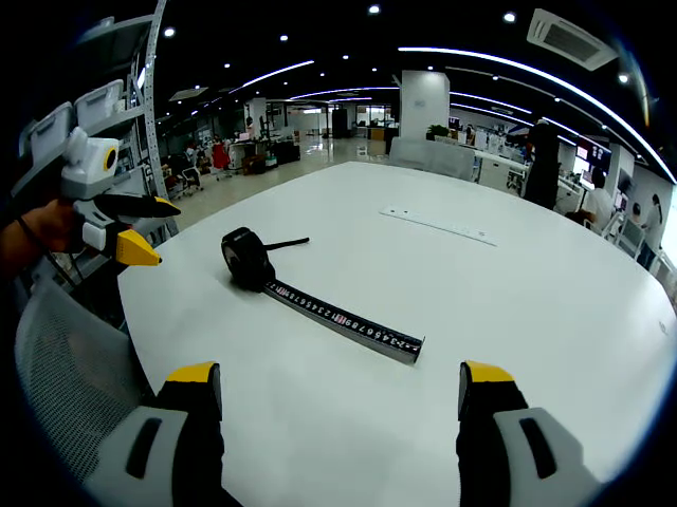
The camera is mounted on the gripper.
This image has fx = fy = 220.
pixel [185, 308] distance from lens: 29 cm.
dist pixel [367, 158] to pixel [235, 176]: 288 cm.
distance from camera to pixel [412, 95]: 419 cm.
pixel [367, 158] range from camera: 428 cm.
estimated depth of pixel [530, 231]: 51 cm.
distance from camera to pixel [333, 264]: 39 cm.
camera-to-pixel [235, 389] distance: 20 cm.
lens-to-pixel [235, 176] distance: 424 cm.
